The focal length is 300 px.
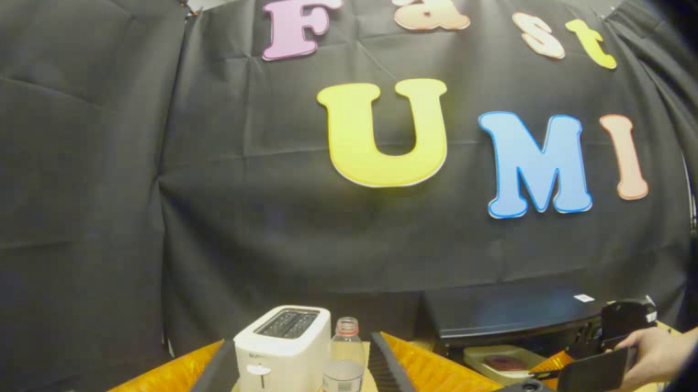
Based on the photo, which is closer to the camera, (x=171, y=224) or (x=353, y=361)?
(x=353, y=361)

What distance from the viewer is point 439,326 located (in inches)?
15.89

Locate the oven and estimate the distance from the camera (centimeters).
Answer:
(513, 315), 40.4 centimeters

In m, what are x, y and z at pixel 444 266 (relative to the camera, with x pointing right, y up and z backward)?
(0.251, -0.200, -0.712)

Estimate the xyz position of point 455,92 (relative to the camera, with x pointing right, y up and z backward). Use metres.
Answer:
(0.326, 0.343, -0.780)

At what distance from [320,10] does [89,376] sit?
4.920ft

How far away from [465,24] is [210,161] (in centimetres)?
101.4

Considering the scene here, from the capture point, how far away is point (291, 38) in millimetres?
899

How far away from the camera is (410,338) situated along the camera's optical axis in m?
0.684

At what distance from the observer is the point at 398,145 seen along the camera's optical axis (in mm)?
772

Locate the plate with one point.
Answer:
[506, 363]

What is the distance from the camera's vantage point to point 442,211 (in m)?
0.736

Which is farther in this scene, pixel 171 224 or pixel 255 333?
pixel 171 224

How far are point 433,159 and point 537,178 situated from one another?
324 millimetres

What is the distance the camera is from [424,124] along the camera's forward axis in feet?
2.491

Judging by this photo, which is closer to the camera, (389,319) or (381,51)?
(389,319)

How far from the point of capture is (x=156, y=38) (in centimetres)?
78.4

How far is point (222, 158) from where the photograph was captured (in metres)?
0.784

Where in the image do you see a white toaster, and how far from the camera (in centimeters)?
[282,358], 37.2 centimeters

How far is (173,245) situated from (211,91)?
58.9 centimetres

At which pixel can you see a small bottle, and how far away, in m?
(341, 379), 0.364 m
